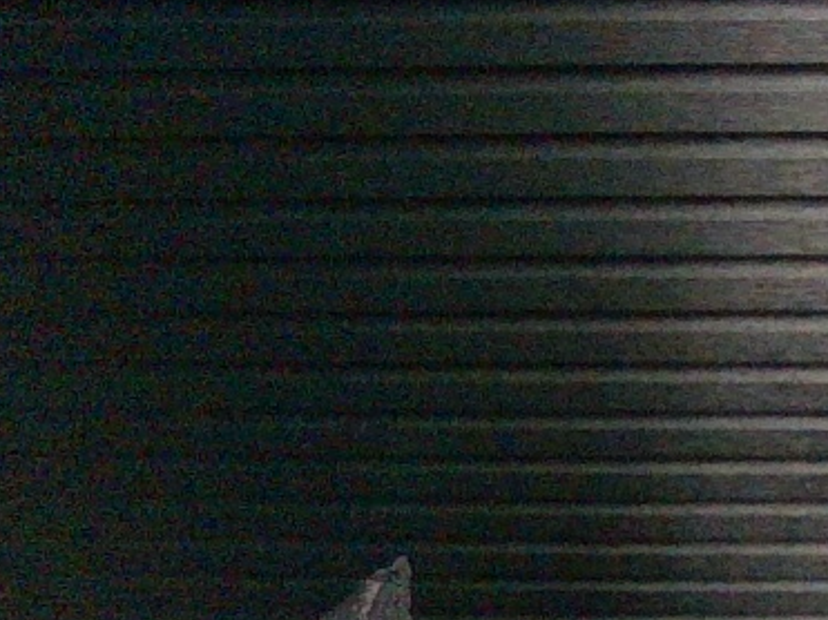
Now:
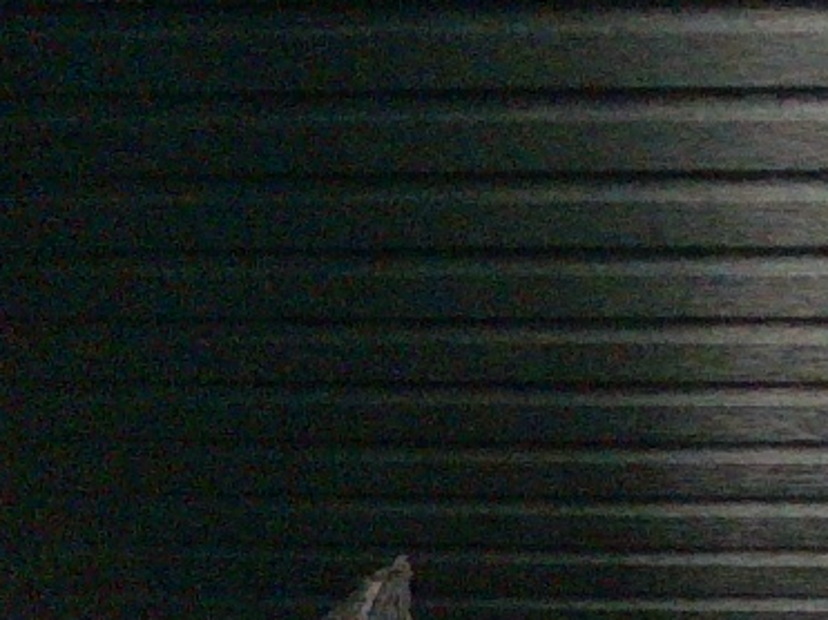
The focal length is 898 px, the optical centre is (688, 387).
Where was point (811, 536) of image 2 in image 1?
[810, 293]
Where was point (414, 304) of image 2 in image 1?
[442, 51]
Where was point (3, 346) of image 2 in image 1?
[67, 98]
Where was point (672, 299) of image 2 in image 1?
[679, 42]
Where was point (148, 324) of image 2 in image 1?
[199, 74]
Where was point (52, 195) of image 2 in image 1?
out of view
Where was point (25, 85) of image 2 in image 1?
out of view
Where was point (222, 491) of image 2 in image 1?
[264, 250]
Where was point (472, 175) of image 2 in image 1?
out of view
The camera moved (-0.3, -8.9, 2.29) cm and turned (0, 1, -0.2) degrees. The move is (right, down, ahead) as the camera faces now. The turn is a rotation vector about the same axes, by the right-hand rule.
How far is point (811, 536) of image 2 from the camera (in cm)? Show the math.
In image 1: (810, 293)
Lens distortion: small
Corrected for the turn = (810, 293) rotated by (0, -1, 0.2) degrees = (794, 294)
Disparity in y = 294 − 536 = -242 px
Pixels from centre = 294 − 387 = -93 px
Depth = (focal length × move down − pixels from centre × move ahead) / disparity = (898 × (-8.9) − (-93) × 2.29) / (-242) = (-7992.2 − (-212.97)) / (-242) = -7779.23 / (-242) = 32.1 cm
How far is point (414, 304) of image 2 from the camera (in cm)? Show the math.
In image 1: (442, 51)
Lens distortion: small
Corrected for the turn = (442, 51) rotated by (0, -1, 0.2) degrees = (426, 48)
Disparity in y = 48 − 304 = -256 px
Pixels from centre = 48 − 387 = -339 px
Depth = (focal length × move down − pixels from centre × move ahead) / disparity = (898 × (-8.9) − (-339) × 2.29) / (-256) = (-7992.2 − (-776.31)) / (-256) = -7215.89 / (-256) = 28.2 cm
